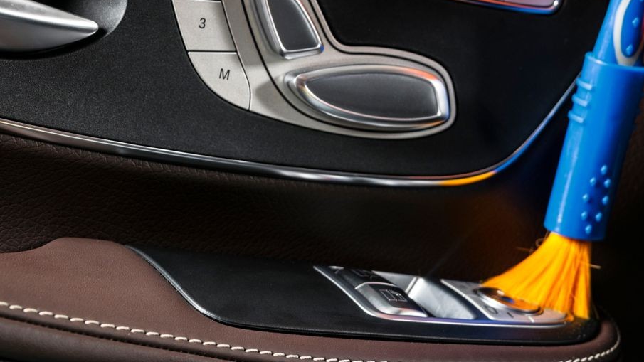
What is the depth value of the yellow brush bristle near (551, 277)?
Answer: approx. 42.8 centimetres
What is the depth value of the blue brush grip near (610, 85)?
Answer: approx. 41.2 centimetres
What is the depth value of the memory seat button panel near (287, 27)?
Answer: approx. 42.6 centimetres
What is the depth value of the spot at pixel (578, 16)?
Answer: approx. 44.9 centimetres
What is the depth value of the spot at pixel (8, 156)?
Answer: approx. 41.2 centimetres
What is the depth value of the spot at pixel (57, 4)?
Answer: approx. 42.6 centimetres
